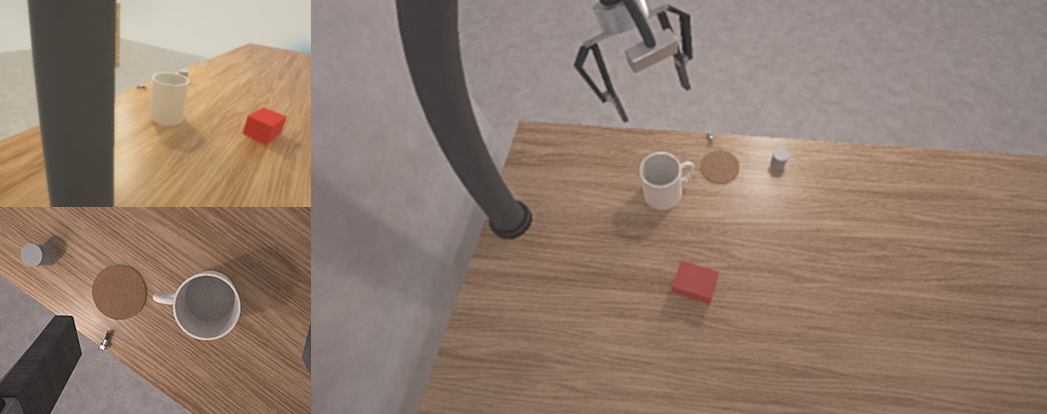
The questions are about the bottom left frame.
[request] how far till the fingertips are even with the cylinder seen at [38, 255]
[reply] Counting only the direction the gripper points, the cylinder seen at [38, 255] is ahead of the jaw tips by 30.7 centimetres.
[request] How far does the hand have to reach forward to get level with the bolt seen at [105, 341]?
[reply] The fingertips would draw even with the bolt seen at [105, 341] after a forward move of 27.1 centimetres.
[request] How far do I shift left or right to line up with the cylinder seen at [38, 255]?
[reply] I need to move sideways to line up with the cylinder seen at [38, 255], and the move is 24.5 centimetres to the left.
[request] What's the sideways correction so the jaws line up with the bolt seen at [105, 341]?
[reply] With respect to the gripper tips, the lateral displacement of the bolt seen at [105, 341] is 15.2 centimetres to the left.
